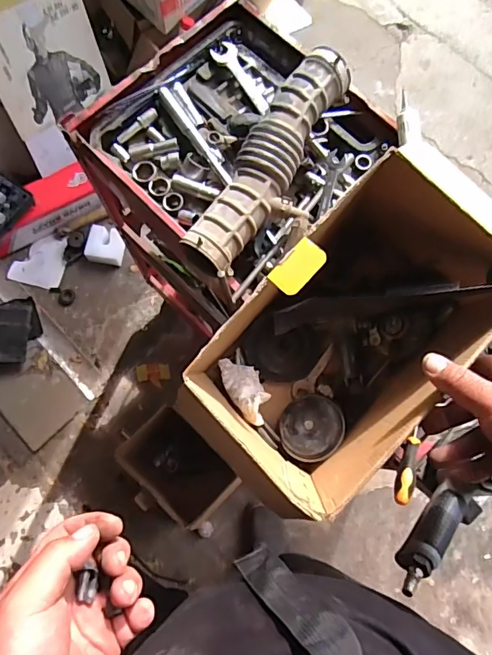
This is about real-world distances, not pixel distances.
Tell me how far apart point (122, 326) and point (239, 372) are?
967 millimetres

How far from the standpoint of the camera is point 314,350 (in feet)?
2.013

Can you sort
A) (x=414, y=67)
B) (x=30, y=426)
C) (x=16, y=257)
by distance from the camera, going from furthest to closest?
1. (x=414, y=67)
2. (x=16, y=257)
3. (x=30, y=426)

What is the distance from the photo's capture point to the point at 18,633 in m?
0.280

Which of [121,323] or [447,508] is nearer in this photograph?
[447,508]

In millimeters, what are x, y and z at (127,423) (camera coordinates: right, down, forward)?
(-343, 280, 1383)

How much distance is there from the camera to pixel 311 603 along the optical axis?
0.989ft

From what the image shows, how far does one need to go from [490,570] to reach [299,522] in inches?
20.92

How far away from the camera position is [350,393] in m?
0.594

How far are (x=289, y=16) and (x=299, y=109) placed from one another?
1065 millimetres

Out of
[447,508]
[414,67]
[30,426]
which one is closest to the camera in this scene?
[447,508]

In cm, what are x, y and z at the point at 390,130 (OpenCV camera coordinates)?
(22.5, -30.7, 74.0)

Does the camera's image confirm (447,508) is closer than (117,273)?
Yes

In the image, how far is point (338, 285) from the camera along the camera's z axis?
627 millimetres

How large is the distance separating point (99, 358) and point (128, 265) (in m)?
0.304

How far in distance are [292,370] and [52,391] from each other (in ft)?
3.333

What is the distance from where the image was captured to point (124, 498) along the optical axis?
133.1 cm

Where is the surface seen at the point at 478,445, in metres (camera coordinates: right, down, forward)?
(0.214, 0.109, 0.439)

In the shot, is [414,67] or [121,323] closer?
[121,323]

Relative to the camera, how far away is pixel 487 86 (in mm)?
1693

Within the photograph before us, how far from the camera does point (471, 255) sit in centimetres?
46.8

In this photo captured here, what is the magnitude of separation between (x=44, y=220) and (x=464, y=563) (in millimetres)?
1593

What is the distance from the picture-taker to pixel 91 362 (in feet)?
4.704
